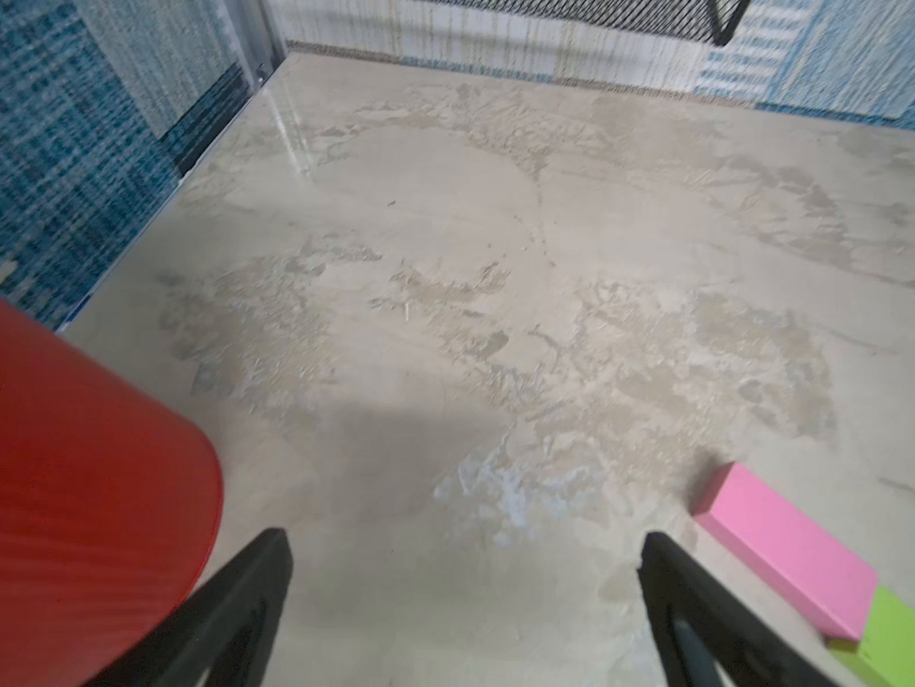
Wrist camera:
<question>What left/right and up/down correction puts the pink end block at pixel (813, 571) dead ahead of the jaws? Round it.</question>
<answer>13cm right and 5cm down.</answer>
<question>Up or down in the image to point at the lime green block at pixel (904, 654)?</question>
<answer>Down.</answer>
<question>Lateral offset direction of the lime green block at pixel (904, 654) relative to the TCP: left or right?</question>
<answer>Right.</answer>
<question>How much farther forward along the gripper's axis is the lime green block at pixel (904, 654) than the fingertips? Round it.</question>
<answer>About 1cm.</answer>
